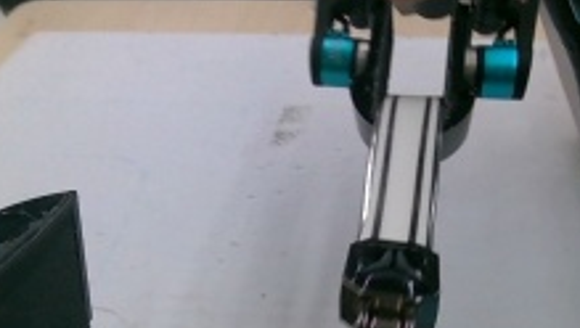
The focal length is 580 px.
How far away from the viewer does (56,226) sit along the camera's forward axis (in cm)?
7.9

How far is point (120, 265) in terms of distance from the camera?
0.346 m

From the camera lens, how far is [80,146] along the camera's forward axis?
44.1 cm

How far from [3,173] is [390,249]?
379 millimetres

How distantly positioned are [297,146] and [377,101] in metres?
0.257

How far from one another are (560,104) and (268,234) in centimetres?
25.3

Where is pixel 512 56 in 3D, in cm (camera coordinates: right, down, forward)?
(6.2, -3.0, 16.2)

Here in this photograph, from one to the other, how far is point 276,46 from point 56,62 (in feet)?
0.682

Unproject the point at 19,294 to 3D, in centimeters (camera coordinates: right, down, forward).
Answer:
(-3.3, 1.6, 6.9)

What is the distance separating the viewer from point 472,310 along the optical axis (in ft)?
1.002

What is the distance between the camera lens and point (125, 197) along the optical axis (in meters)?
0.393

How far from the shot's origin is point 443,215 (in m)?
0.361

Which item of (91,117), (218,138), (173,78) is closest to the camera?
(218,138)

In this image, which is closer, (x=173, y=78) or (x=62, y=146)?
(x=62, y=146)

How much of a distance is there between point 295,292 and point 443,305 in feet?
0.268

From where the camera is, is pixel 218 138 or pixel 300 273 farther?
pixel 218 138

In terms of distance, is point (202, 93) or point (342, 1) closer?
point (342, 1)

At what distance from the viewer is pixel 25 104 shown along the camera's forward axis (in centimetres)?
49.2

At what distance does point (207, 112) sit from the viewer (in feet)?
1.524

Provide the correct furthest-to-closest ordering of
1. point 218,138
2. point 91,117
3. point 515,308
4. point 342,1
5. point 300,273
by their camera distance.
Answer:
point 91,117 → point 218,138 → point 300,273 → point 515,308 → point 342,1

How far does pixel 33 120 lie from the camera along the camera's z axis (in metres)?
0.473

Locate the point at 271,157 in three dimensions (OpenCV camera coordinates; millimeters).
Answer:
(-13, -4, 416)

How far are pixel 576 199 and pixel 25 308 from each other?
364mm
